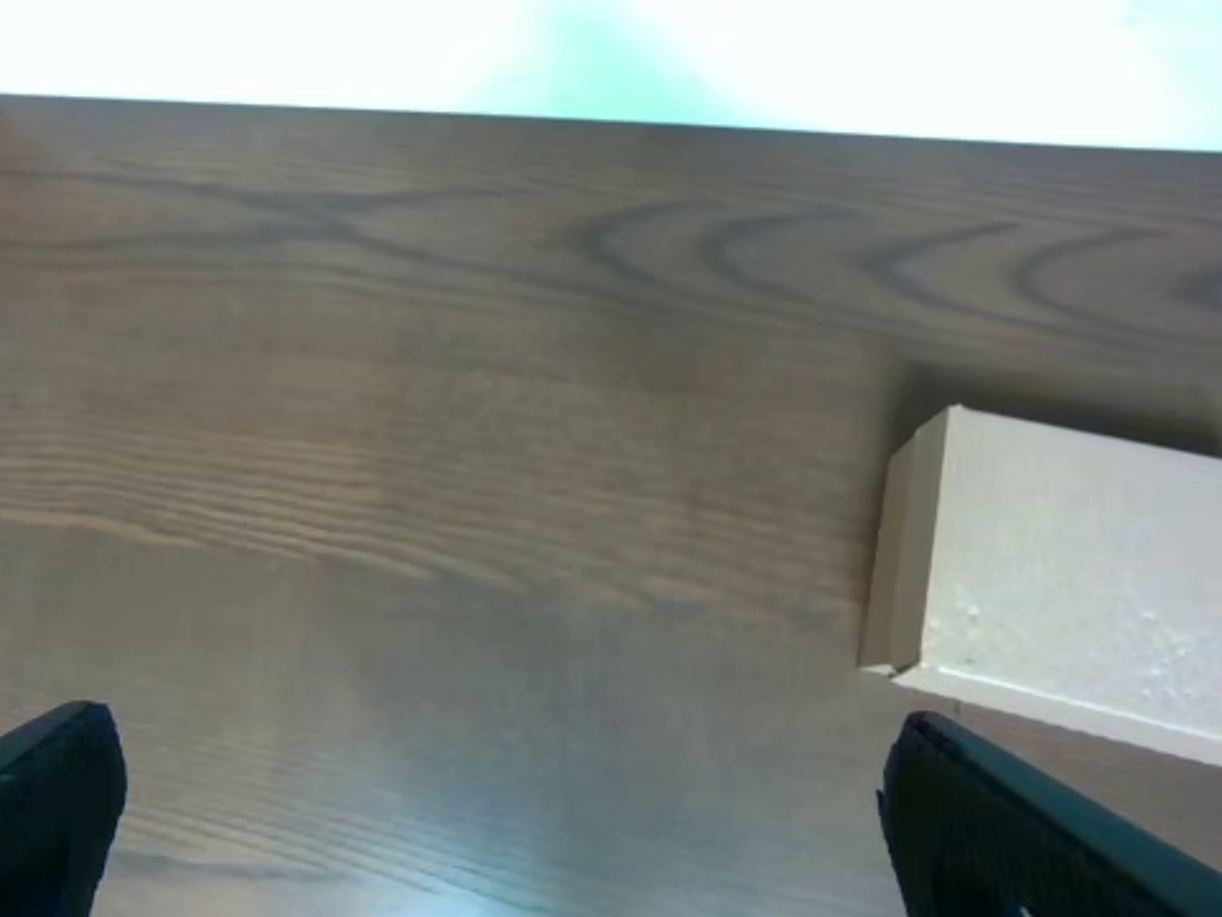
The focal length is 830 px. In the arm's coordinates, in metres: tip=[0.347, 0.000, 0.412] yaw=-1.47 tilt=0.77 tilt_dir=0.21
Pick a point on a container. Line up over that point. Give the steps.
Container: at (1103, 612)
Going straight down, the gripper lands at: (561, 732)
Gap right in the picture: about 0.260 m
Gap up in the picture: about 0.056 m
Picture right, in the arm's axes = (cos(yaw), sin(yaw)) = (cos(-1.47), sin(-1.47)) = (0.101, -0.995)
Picture up, in the arm's axes = (-sin(yaw), cos(yaw)) = (0.995, 0.101)
Move = gap right * picture right + gap up * picture up = 0.260 * (0.101, -0.995) + 0.056 * (0.995, 0.101) = (0.082, -0.253) m
Goal = tip + move = (0.347, 0.000) + (0.082, -0.253) = (0.429, -0.253) m
Length of the move = sqrt(0.082^2 + (-0.253)^2) = 0.266 m
Lined up already (within 0.02 m)? 0.266 >= 0.02, so no
